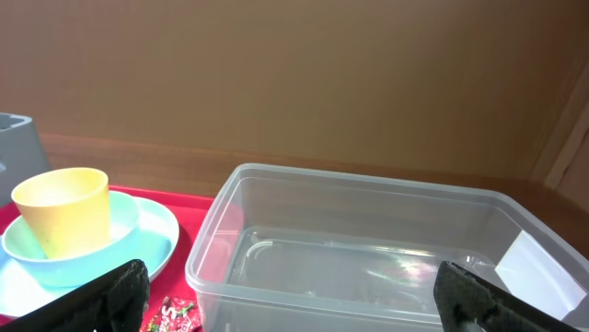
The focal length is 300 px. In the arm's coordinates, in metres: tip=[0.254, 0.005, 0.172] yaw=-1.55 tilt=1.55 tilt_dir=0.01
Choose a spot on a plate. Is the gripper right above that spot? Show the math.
Plate: pixel (25, 295)
Going straight down, the gripper lands: below the image
Offset right in the image ~ -0.232 m
Offset up in the image ~ 0.127 m
Image right, in the arm's axes = (cos(yaw), sin(yaw)) = (cos(-1.55), sin(-1.55)) = (0.021, -1.000)
Image up, in the arm's axes = (-sin(yaw), cos(yaw)) = (1.000, 0.021)
Move = offset right * image right + offset up * image up = -0.232 * (0.021, -1.000) + 0.127 * (1.000, 0.021) = (0.122, 0.235) m
Target = tip + move = (0.254, 0.005) + (0.122, 0.235) = (0.376, 0.240) m
Length of the move = sqrt(0.122**2 + 0.235**2) = 0.265 m
Lined up (within 0.02 m)? 0.265 >= 0.02, so no
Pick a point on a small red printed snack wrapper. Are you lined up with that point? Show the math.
Small red printed snack wrapper: pixel (177, 318)
Going straight down, the gripper lands: below the image
Offset right in the image ~ -0.084 m
Offset up in the image ~ 0.108 m
Image right, in the arm's axes = (cos(yaw), sin(yaw)) = (cos(-1.55), sin(-1.55)) = (0.021, -1.000)
Image up, in the arm's axes = (-sin(yaw), cos(yaw)) = (1.000, 0.021)
Move = offset right * image right + offset up * image up = -0.084 * (0.021, -1.000) + 0.108 * (1.000, 0.021) = (0.106, 0.086) m
Target = tip + move = (0.254, 0.005) + (0.106, 0.086) = (0.360, 0.091) m
Length of the move = sqrt(0.106**2 + 0.086**2) = 0.136 m
Lined up (within 0.02 m)? 0.136 >= 0.02, so no
